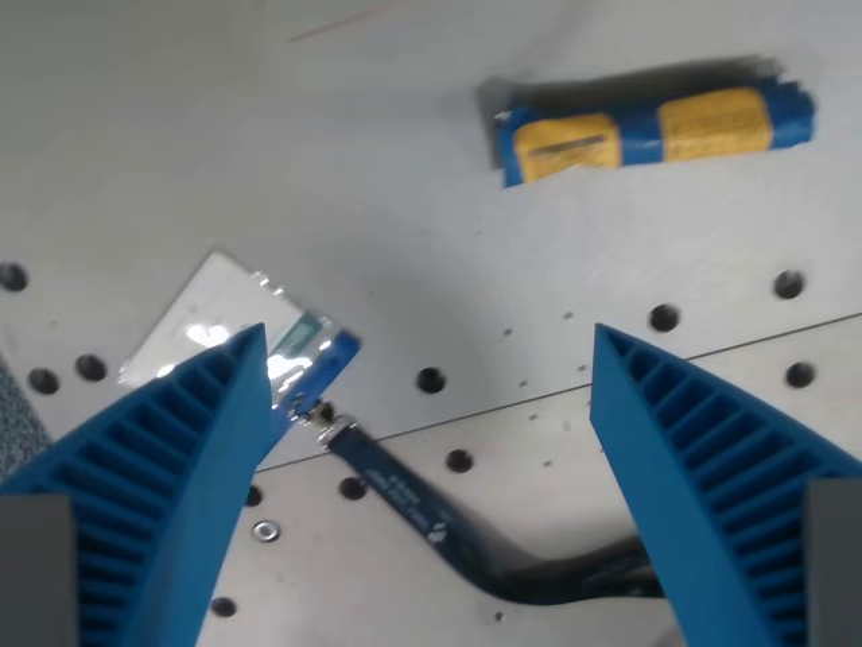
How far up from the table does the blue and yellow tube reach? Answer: Its top is 3.4 cm up.
